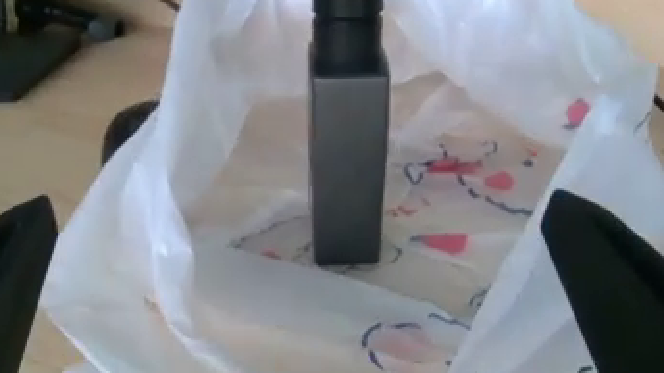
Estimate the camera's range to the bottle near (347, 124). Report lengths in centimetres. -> The bottle near (347, 124) lies at roughly 28.6 centimetres from the camera.
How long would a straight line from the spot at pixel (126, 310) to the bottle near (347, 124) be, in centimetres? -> Straight-line distance, the spot at pixel (126, 310) to the bottle near (347, 124): 12.6 centimetres.
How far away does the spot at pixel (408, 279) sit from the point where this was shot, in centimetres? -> The spot at pixel (408, 279) appears at a camera distance of 31.5 centimetres.
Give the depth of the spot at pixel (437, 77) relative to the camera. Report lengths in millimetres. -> The spot at pixel (437, 77) is at a depth of 448 millimetres.
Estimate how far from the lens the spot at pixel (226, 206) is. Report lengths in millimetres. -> The spot at pixel (226, 206) sits 366 millimetres from the camera.
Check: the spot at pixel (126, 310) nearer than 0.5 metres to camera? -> yes
